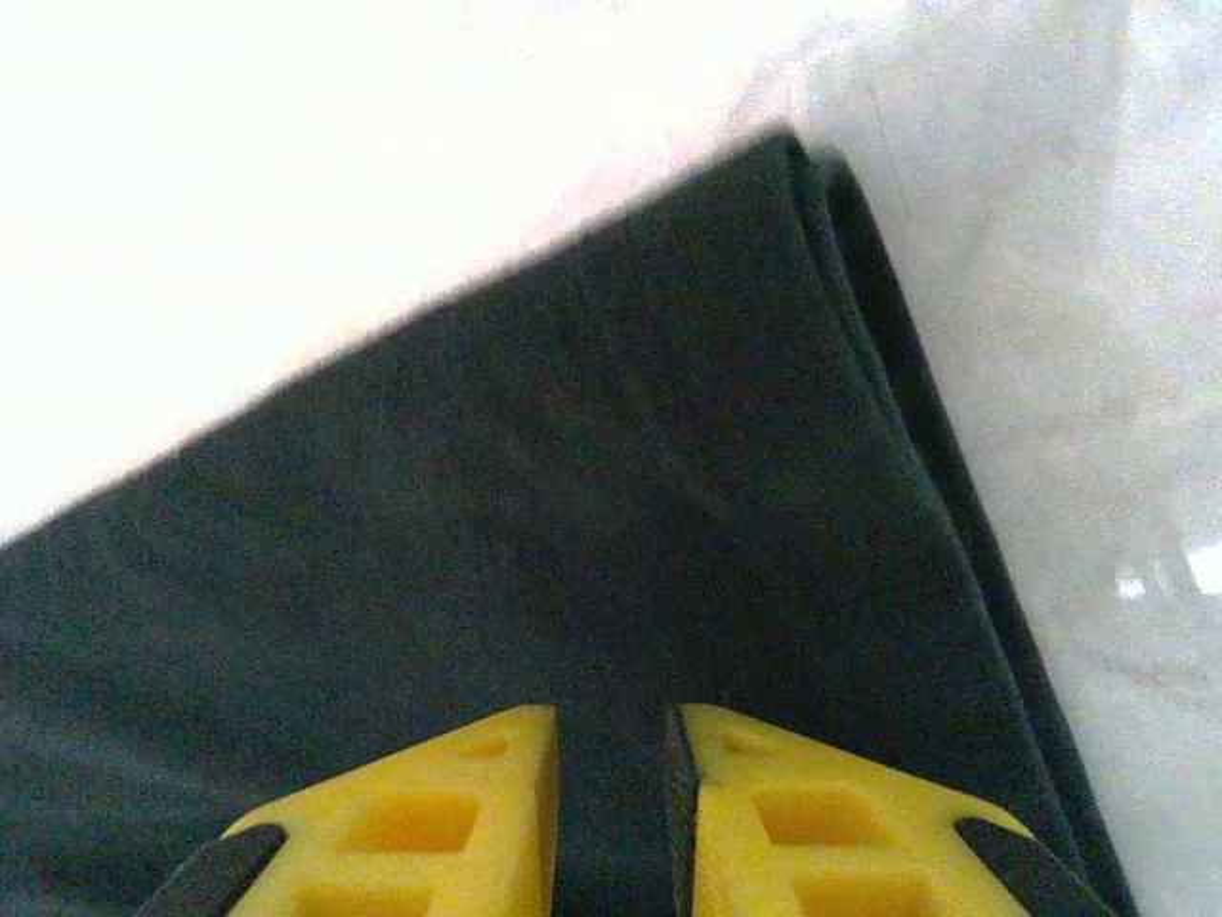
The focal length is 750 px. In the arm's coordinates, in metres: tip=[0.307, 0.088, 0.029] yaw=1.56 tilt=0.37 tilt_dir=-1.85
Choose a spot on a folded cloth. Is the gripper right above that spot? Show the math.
Folded cloth: at (573, 516)
Going straight down, the gripper lands at: (646, 682)
Offset right in the picture: about -0.011 m
Offset up in the picture: about 0.022 m
Picture right, in the arm's axes = (cos(yaw), sin(yaw)) = (cos(1.56), sin(1.56)) = (0.011, 1.000)
Picture up, in the arm's axes = (-sin(yaw), cos(yaw)) = (-1.000, 0.011)
Move = offset right * picture right + offset up * picture up = -0.011 * (0.011, 1.000) + 0.022 * (-1.000, 0.011) = (-0.022, -0.011) m
Goal = tip + move = (0.307, 0.088) + (-0.022, -0.011) = (0.285, 0.077) m
Length of the move = sqrt((-0.022)^2 + (-0.011)^2) = 0.025 m
Lined up (within 0.02 m)? 0.025 >= 0.02, so no
